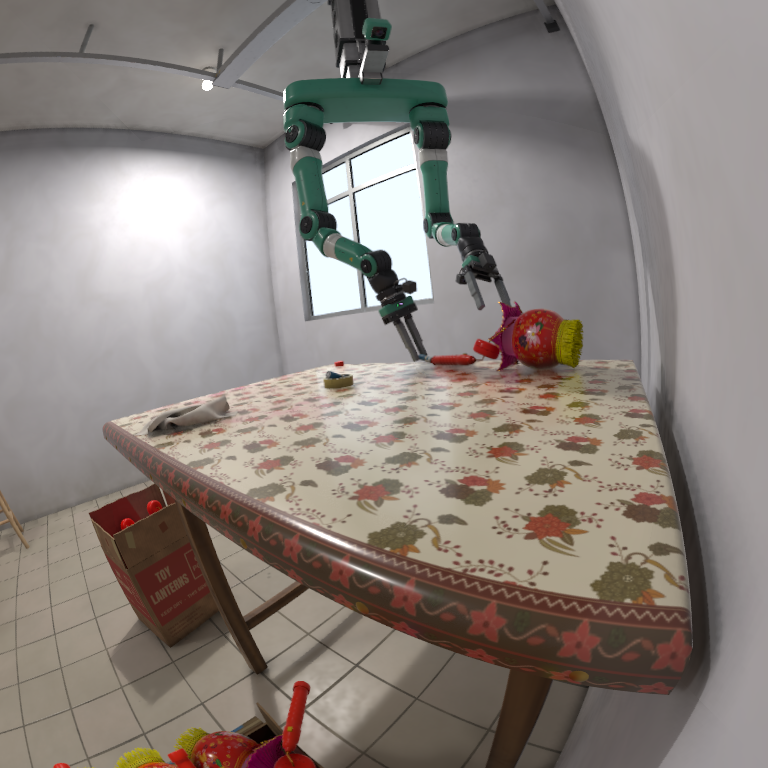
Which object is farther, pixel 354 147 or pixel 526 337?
pixel 354 147

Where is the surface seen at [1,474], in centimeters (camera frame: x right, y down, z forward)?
(-242.8, 57.5, 128.3)

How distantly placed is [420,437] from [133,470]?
257.8 cm

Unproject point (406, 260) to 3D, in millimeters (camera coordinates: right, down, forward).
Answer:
(143, -784, 2183)

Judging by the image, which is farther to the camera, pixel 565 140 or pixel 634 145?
pixel 565 140

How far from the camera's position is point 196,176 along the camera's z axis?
2302 mm

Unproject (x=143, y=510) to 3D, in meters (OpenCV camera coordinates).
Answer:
(-0.826, 0.434, 0.986)

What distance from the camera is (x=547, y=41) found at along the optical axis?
1170 millimetres

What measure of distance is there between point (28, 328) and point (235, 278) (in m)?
1.70

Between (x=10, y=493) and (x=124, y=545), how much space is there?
5.975 ft

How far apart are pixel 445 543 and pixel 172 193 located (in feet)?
9.97

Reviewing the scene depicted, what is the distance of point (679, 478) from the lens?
239mm

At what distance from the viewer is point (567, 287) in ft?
5.08

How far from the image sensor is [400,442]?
0.33m

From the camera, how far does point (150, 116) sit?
1.72 m

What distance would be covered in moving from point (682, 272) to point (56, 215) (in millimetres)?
2959

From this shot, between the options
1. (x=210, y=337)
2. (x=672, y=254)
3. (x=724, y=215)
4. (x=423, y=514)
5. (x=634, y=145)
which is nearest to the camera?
(x=724, y=215)

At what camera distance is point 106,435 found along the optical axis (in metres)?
0.53

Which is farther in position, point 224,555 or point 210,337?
point 210,337

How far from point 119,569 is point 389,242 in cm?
224.4

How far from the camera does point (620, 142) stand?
2.133ft

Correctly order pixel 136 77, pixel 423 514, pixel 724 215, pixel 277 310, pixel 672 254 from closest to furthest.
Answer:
pixel 724 215
pixel 423 514
pixel 672 254
pixel 136 77
pixel 277 310

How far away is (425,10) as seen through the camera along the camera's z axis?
122.4 cm
